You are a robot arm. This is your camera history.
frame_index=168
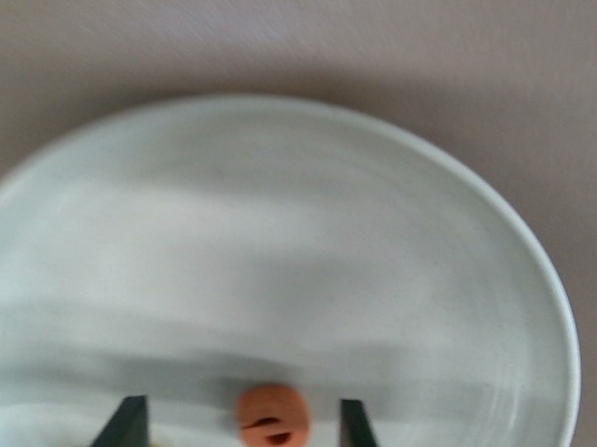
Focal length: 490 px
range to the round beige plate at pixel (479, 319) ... 0.160 m
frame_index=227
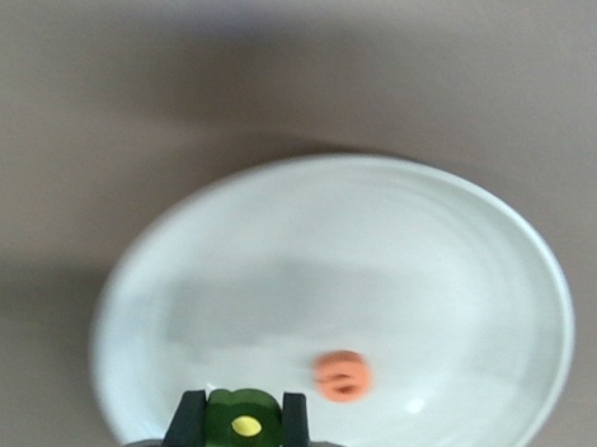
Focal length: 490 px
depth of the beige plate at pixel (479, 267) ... 0.210 m
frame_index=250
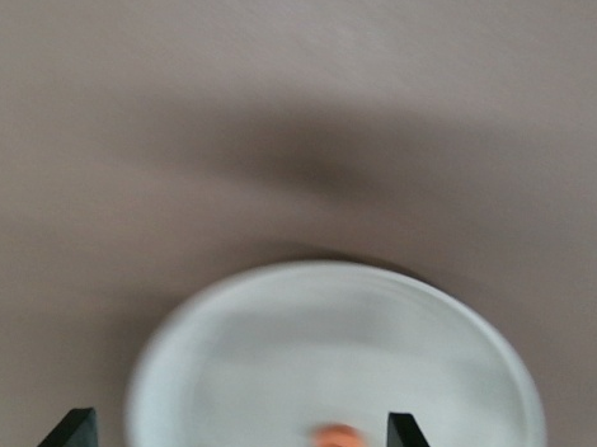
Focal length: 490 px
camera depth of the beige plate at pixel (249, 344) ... 0.249 m
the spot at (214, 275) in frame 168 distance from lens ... 0.157 m
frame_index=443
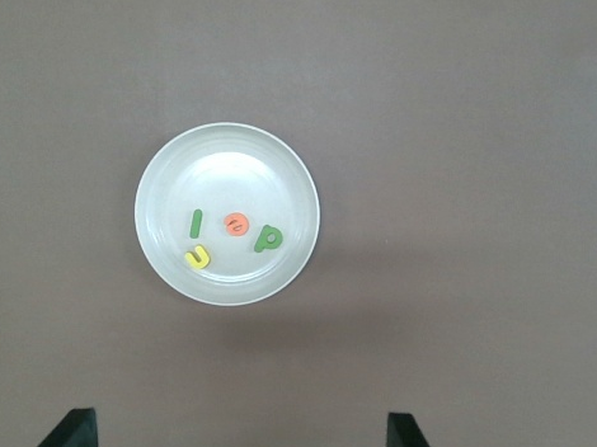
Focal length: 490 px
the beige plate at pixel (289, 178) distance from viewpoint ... 0.542 m
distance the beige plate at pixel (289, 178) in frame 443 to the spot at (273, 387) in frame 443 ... 0.247 m
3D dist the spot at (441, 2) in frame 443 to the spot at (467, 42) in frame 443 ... 0.051 m
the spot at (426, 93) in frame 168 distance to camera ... 0.145 m
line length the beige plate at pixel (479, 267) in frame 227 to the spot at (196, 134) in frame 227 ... 0.129 m
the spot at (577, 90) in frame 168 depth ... 0.146 m
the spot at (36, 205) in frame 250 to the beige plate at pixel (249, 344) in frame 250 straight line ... 0.129 m
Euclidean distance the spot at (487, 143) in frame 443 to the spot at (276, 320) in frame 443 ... 0.307 m
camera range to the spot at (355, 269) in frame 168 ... 0.157 m
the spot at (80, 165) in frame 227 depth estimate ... 0.188 m
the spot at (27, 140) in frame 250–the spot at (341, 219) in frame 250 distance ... 0.156 m
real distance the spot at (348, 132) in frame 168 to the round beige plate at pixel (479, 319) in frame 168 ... 0.077 m
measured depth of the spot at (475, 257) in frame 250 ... 0.233 m
